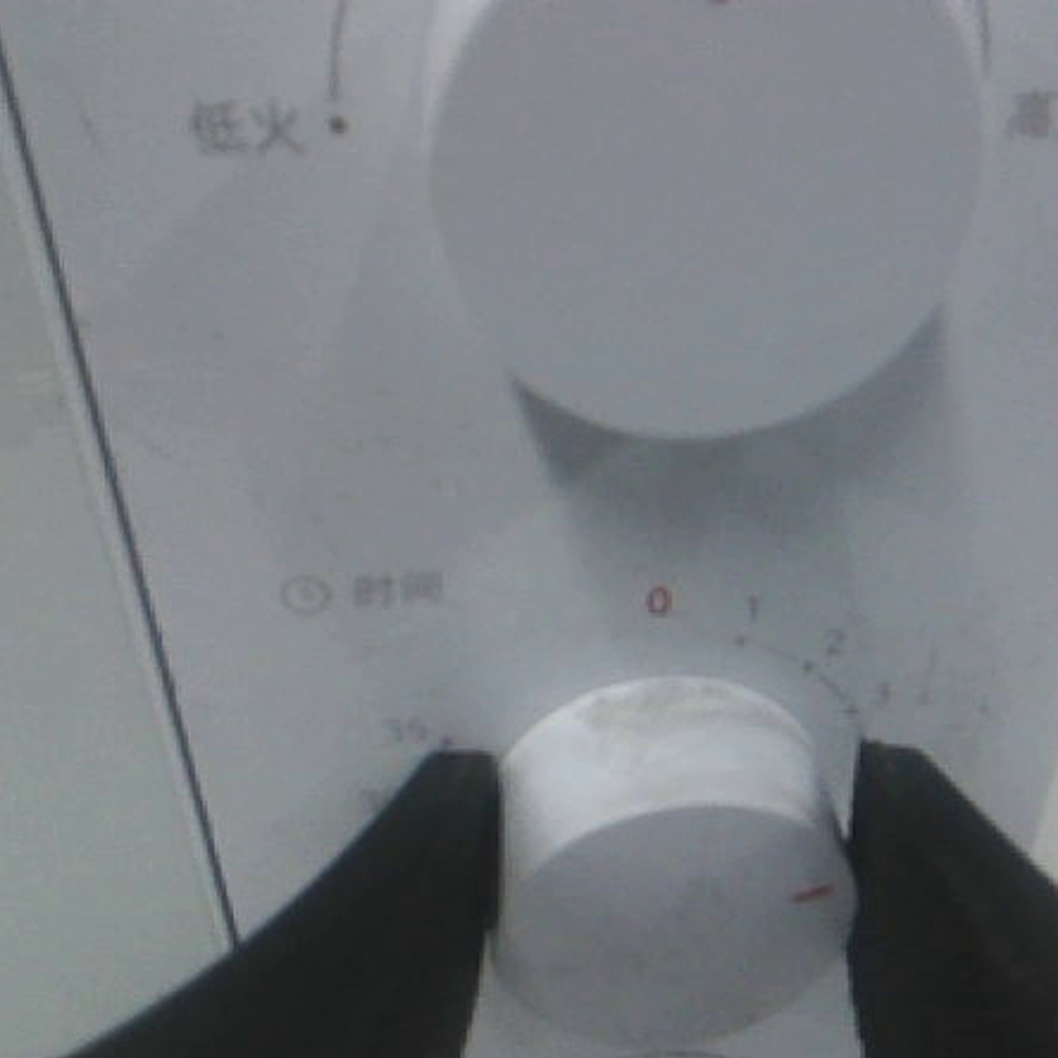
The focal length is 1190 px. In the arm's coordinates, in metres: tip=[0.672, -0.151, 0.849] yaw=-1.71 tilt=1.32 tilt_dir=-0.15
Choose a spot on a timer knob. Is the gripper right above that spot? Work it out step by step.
Timer knob: at (663, 823)
Where the gripper would land: (670, 834)
Error right in the picture ≈ -0.002 m
Error up in the picture ≈ -0.007 m
Picture right, in the arm's axes = (cos(yaw), sin(yaw)) = (cos(-1.71), sin(-1.71)) = (-0.139, -0.990)
Picture up, in the arm's axes = (-sin(yaw), cos(yaw)) = (0.990, -0.139)
Move = error right × picture right + error up × picture up = -0.002 × (-0.139, -0.990) + (-0.007) × (0.990, -0.139) = (-0.007, 0.003) m
New position = tip + move = (0.672, -0.151) + (-0.007, 0.003) = (0.665, -0.148) m
Distance to move = √((-0.007)² + 0.003²) = 0.008 m
Lined up (within 0.02 m)? 0.008 < 0.02, so yes
